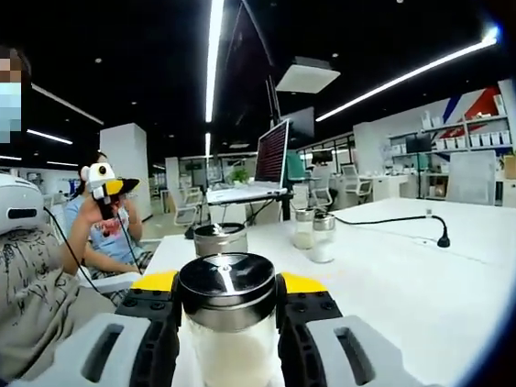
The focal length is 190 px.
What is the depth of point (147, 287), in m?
0.079
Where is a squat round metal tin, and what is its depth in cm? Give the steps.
Position in the image: (220, 238)
Opposite edges: (193, 241), (246, 235)
Span in the image = √((246 - 193)² + (241 - 235)²) = 53 px
Real span ≈ 5.3 cm
Distance = focal length · real span / span in the image = 190 · 5.3 / 53 = 19.0 cm
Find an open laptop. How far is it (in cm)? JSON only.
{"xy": [261, 171], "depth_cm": 84.7}
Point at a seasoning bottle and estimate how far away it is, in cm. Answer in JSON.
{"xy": [226, 335], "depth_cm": 7.4}
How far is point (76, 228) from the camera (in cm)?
37.6
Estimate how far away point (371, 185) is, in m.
2.775
